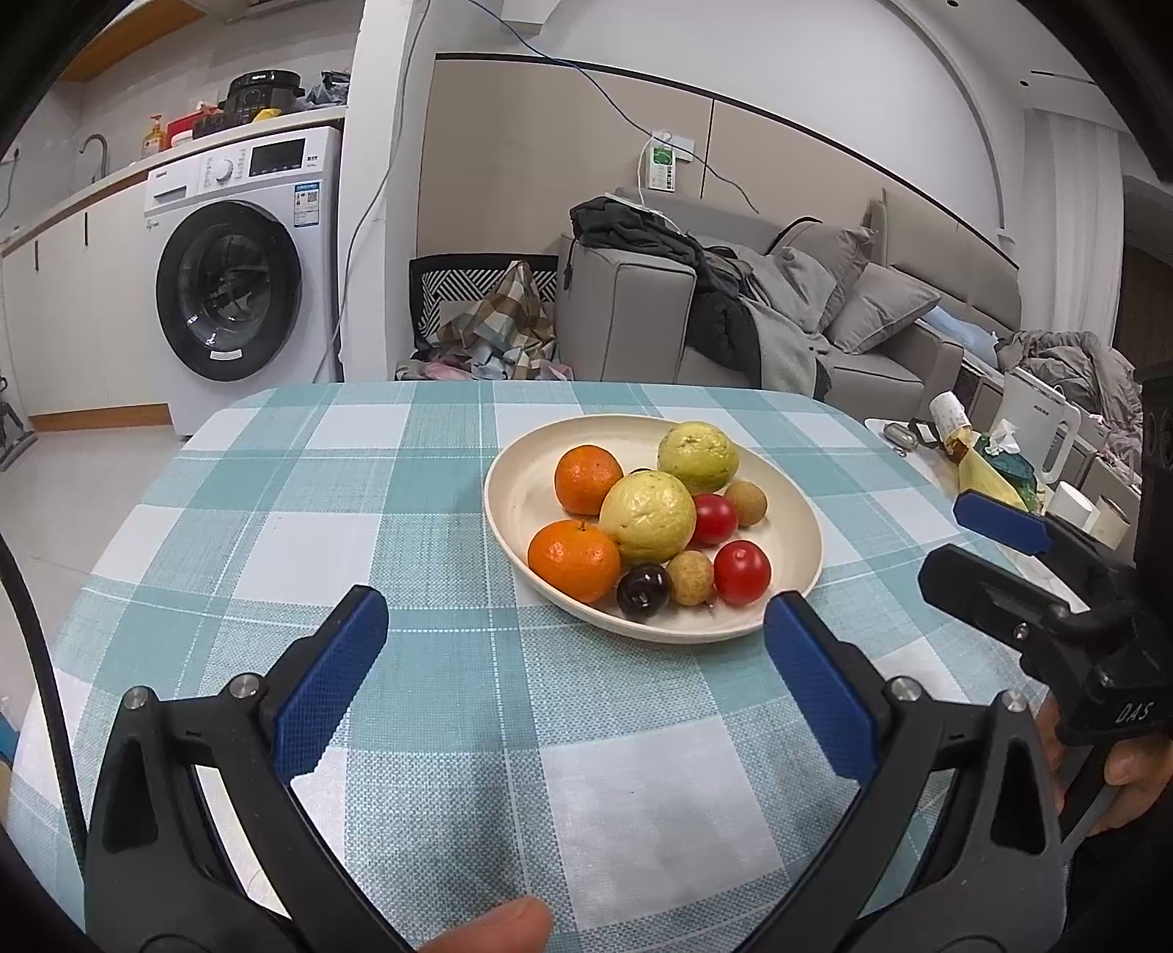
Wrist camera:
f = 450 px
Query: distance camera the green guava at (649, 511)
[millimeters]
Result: 246 millimeters
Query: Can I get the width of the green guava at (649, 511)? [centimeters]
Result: 5 centimeters
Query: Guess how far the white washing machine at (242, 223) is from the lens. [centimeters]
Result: 85 centimeters
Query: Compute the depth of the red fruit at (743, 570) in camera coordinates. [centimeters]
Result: 24 centimeters
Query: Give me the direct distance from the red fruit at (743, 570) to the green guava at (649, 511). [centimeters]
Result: 6 centimeters
